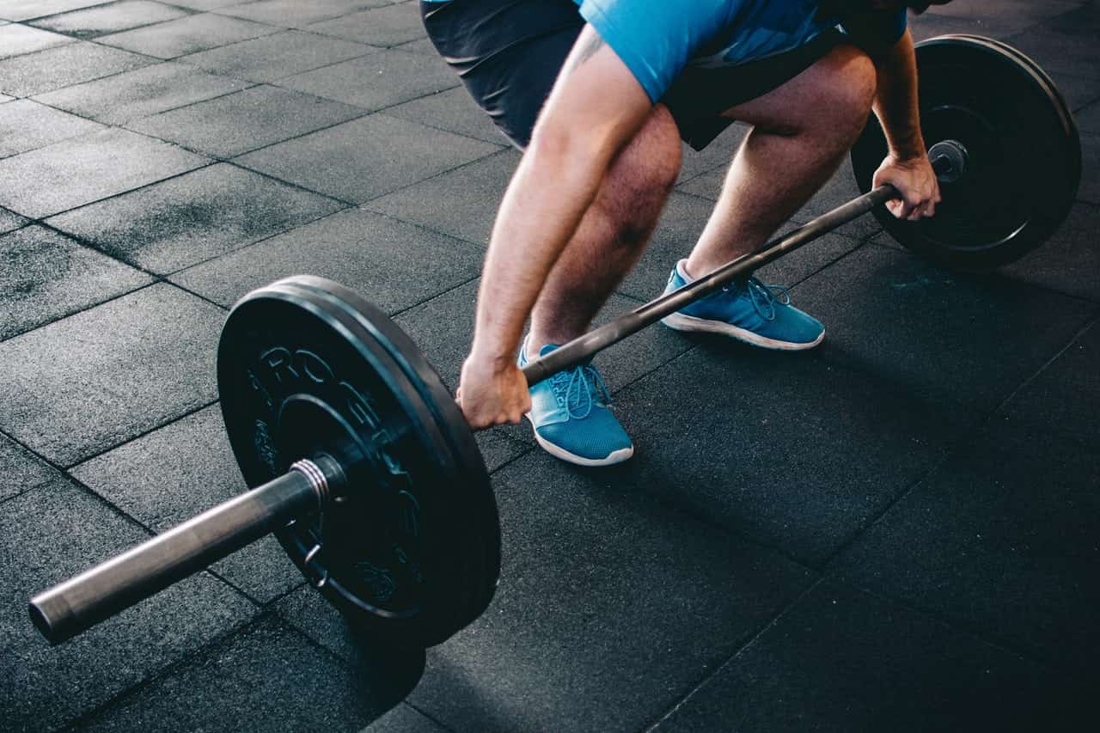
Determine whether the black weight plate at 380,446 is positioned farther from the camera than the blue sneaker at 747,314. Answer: no
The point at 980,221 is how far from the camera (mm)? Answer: It's roughly 2815 millimeters from the lens.
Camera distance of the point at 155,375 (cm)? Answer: Its depth is about 262.2 centimeters.
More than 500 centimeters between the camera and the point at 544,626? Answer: no
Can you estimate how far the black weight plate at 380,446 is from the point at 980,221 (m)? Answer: ~1.391 meters
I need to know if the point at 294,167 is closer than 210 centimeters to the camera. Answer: no
